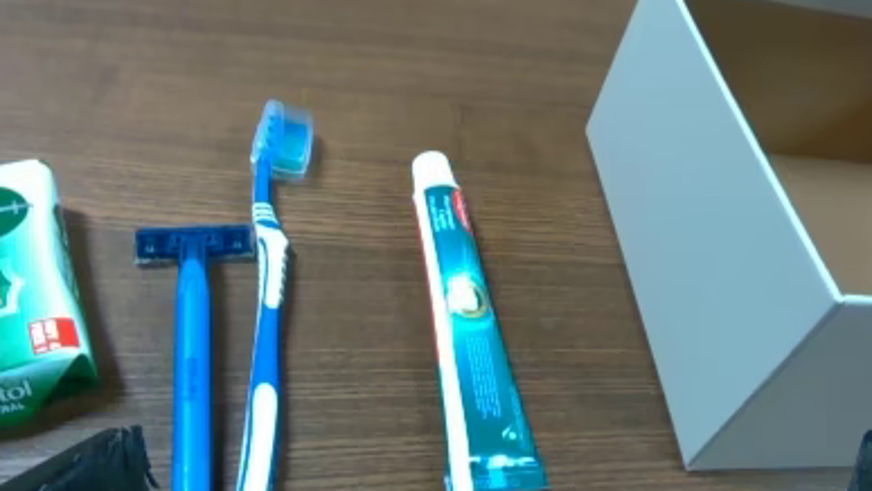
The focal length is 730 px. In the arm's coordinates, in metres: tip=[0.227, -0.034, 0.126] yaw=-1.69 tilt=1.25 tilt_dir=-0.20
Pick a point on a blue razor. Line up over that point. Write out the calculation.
Blue razor: at (190, 246)
Spot straight below the gripper: below the picture
Gap right in the picture ≈ -0.088 m
Gap up in the picture ≈ 0.136 m
Picture right, in the arm's axes = (cos(yaw), sin(yaw)) = (cos(-1.69), sin(-1.69)) = (-0.119, -0.993)
Picture up, in the arm's axes = (-sin(yaw), cos(yaw)) = (0.993, -0.119)
Move = gap right * picture right + gap up * picture up = -0.088 * (-0.119, -0.993) + 0.136 * (0.993, -0.119) = (0.146, 0.071) m
New position = tip + move = (0.227, -0.034) + (0.146, 0.071) = (0.373, 0.037) m
Distance to move = sqrt(0.146^2 + 0.071^2) = 0.162 m
Lined up to begin with (within 0.02 m)? 0.162 >= 0.02, so no
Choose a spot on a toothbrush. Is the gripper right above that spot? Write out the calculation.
Toothbrush: at (285, 127)
Spot straight below the gripper: below the picture
Gap right in the picture ≈ -0.069 m
Gap up in the picture ≈ 0.209 m
Picture right, in the arm's axes = (cos(yaw), sin(yaw)) = (cos(-1.69), sin(-1.69)) = (-0.119, -0.993)
Picture up, in the arm's axes = (-sin(yaw), cos(yaw)) = (0.993, -0.119)
Move = gap right * picture right + gap up * picture up = -0.069 * (-0.119, -0.993) + 0.209 * (0.993, -0.119) = (0.216, 0.044) m
New position = tip + move = (0.227, -0.034) + (0.216, 0.044) = (0.443, 0.010) m
Distance to move = sqrt(0.216^2 + 0.044^2) = 0.220 m
Lined up (within 0.02 m)? 0.220 >= 0.02, so no
